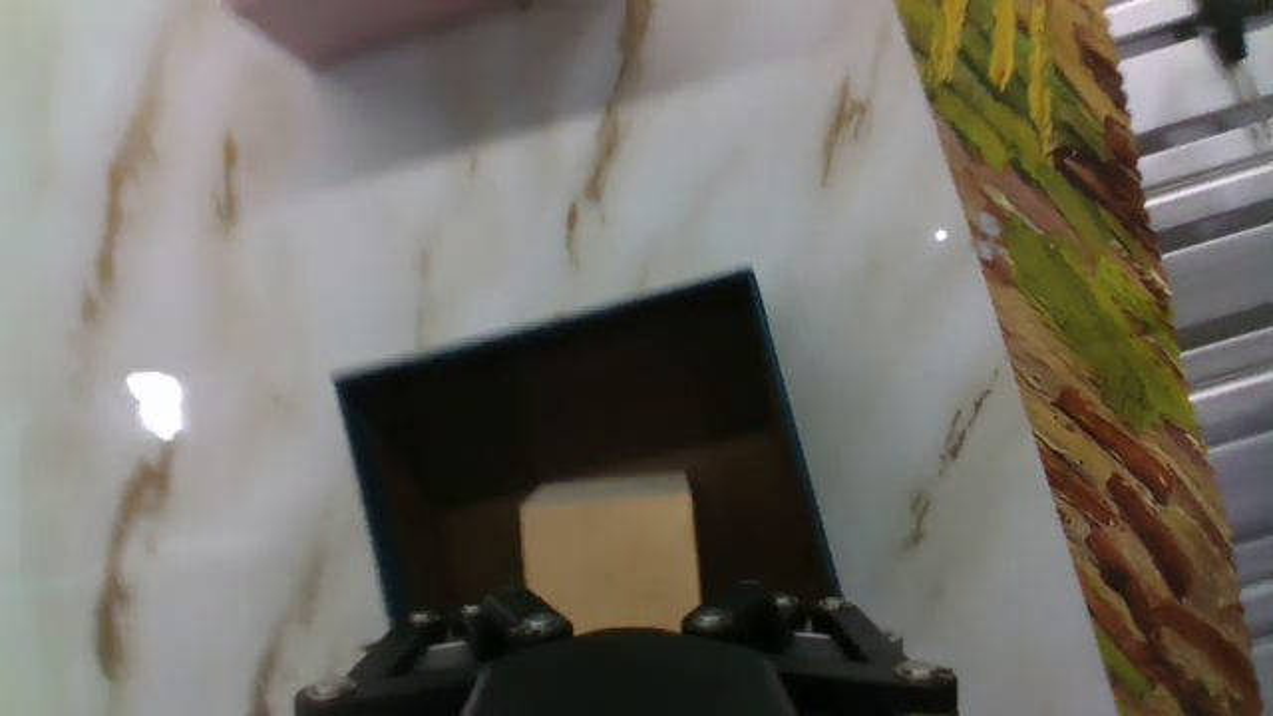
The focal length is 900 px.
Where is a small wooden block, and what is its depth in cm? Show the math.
Position in the image: (607, 528)
Opposite edges: (523, 563), (695, 549)
Size in the image = √((695 - 523)² + (563 - 549)²) = 173 px
Real size ≈ 5.9 cm
Depth = focal length × real size / size in the image = 900 × 5.9 / 173 = 30.7 cm
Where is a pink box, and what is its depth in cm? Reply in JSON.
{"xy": [325, 30], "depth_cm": 34.9}
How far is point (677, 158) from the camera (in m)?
0.37
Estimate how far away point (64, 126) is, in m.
0.38
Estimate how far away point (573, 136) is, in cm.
37.2
